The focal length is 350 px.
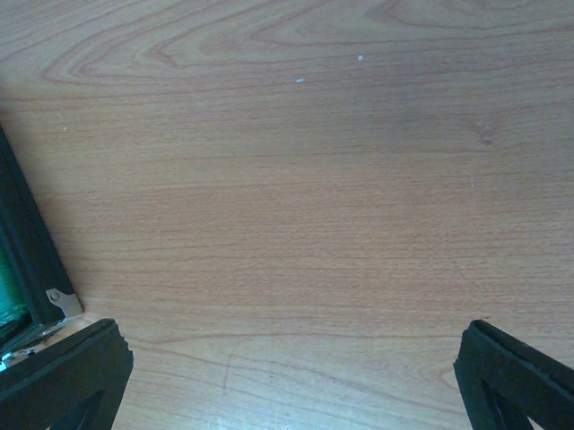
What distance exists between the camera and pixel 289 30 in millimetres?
208

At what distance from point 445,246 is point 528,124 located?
0.072 metres

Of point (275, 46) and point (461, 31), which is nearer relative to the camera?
point (461, 31)

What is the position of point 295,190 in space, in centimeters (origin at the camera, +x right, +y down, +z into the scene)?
(0.5, -1.4, 20.1)

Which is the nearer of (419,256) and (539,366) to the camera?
(539,366)

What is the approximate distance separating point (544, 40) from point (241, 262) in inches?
7.62

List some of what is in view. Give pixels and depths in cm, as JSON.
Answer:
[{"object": "latch", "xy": [56, 300], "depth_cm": 22.4}]

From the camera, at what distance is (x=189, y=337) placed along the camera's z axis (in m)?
0.213

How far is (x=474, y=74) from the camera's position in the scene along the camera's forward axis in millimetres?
178

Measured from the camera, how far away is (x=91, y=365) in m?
0.076

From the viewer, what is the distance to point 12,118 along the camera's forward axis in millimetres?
267

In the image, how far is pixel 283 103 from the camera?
206 millimetres

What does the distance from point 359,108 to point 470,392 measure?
149 millimetres

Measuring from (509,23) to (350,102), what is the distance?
0.087 meters

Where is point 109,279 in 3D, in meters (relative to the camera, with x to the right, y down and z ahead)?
(-0.118, 0.044, 0.232)

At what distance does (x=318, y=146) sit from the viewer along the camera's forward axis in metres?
0.198

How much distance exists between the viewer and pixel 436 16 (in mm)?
185

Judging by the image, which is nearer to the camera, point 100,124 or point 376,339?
point 376,339
